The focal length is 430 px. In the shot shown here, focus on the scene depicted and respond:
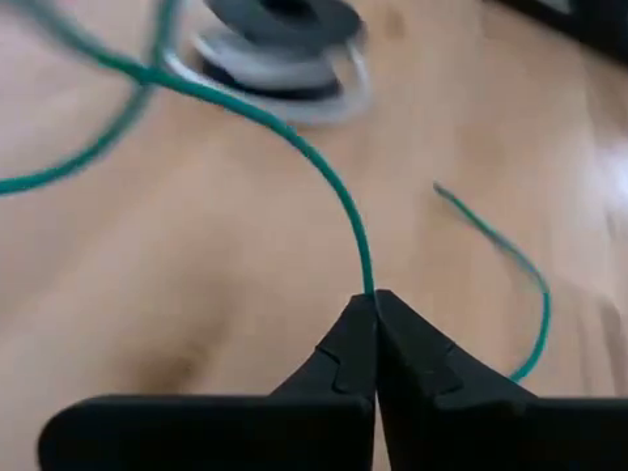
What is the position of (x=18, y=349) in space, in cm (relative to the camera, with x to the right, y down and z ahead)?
(-6.7, 2.6, 9.9)

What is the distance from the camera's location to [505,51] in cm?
31.0

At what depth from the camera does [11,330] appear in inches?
3.97

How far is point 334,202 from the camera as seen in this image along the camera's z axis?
0.519ft

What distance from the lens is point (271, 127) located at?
0.17 meters

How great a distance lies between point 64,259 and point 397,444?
0.315 feet

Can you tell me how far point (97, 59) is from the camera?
16.9 cm

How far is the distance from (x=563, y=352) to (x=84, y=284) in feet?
0.51

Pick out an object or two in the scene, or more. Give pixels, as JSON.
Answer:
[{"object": "green cord", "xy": [327, 166]}]

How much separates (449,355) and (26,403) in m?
0.09

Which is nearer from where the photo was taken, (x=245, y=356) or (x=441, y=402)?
(x=441, y=402)

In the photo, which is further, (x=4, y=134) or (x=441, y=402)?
(x=4, y=134)

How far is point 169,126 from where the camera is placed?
158 mm

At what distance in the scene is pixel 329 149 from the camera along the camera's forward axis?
0.18m

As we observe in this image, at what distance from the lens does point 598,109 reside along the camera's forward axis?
29.5 cm

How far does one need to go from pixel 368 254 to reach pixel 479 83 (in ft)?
0.58

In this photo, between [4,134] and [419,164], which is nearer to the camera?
[4,134]

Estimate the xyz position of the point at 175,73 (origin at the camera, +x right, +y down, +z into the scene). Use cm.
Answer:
(-5.6, -6.5, 17.4)
